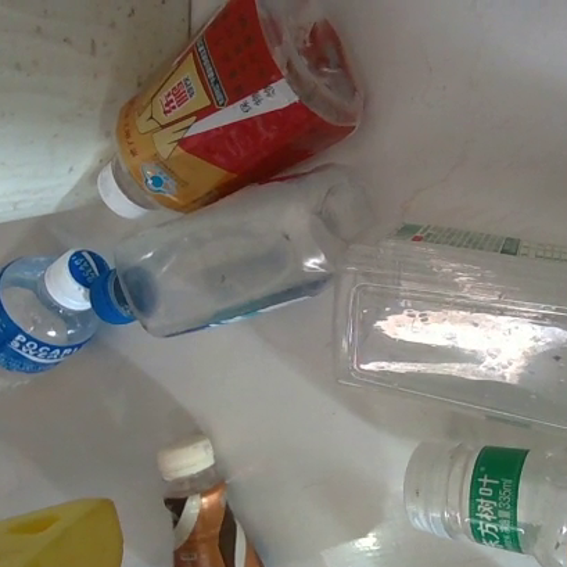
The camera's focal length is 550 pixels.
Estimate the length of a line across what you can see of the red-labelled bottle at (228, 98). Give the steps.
Real span ≈ 10.8 cm
Edge pixels: (114, 156), (341, 43)
Span in pixels = √((341 - 114)² + (156 - 43)²) = 254 px
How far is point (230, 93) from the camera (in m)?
0.197
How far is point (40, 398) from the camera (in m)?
0.421
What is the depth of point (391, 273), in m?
0.177
